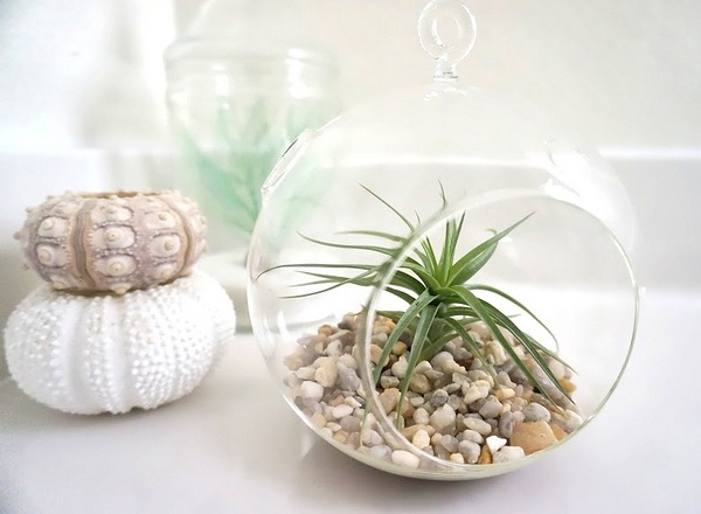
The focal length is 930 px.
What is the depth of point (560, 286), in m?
0.294
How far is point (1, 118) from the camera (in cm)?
33.1
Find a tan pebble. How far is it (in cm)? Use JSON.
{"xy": [533, 436], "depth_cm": 23.2}
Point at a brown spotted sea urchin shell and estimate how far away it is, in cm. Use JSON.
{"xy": [113, 240], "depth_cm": 26.1}
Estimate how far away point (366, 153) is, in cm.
26.8
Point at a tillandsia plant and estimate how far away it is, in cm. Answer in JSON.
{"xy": [436, 298], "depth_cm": 24.4}
